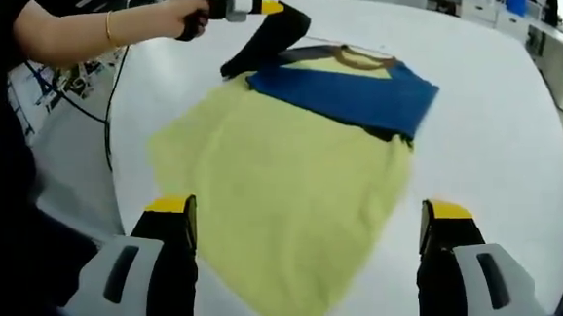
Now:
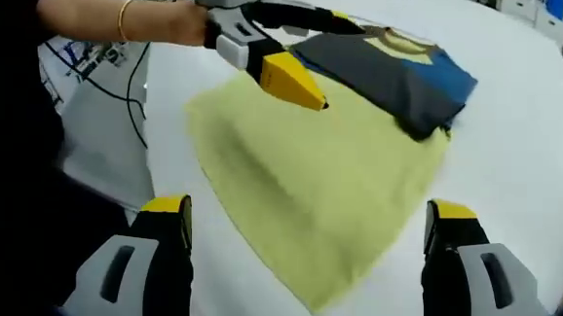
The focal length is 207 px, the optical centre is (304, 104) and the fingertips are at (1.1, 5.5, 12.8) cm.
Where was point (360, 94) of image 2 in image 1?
[320, 114]
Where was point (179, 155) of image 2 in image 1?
[146, 188]
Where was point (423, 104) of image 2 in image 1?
[384, 116]
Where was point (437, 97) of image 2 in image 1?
[399, 108]
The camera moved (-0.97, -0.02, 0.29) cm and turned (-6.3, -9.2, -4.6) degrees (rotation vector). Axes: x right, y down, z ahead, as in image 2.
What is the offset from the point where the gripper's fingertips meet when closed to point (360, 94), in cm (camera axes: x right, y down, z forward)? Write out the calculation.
In image 1: (320, 114)
Lens distortion: small
Corrected for the turn = (320, 114) rotated by (6.3, 9.2, 4.6) degrees = (354, 94)
Parallax in x = 354 − 360 = -6 px, too small to triangulate
Depth by eye ≈ 28.6 cm
Right of the camera ≈ 8.0 cm
Down from the camera ≈ -1.4 cm
Offset = (right, down, depth) − fingertips = (8.0, -1.4, 28.6) − (1.1, 5.5, 12.8) = (6.9, -6.9, 15.8) cm
Between the fingers? no
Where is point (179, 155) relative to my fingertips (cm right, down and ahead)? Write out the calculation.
In image 1: (146, 188)
Lens distortion: too large to triangulate
Depth by eye ≈ 25.5 cm
Right of the camera ≈ -18.1 cm
Down from the camera ≈ 7.3 cm
Offset = (right, down, depth) − fingertips = (-18.1, 7.3, 25.5) − (1.1, 5.5, 12.8) = (-19.2, 1.8, 12.7) cm
Between the fingers? no
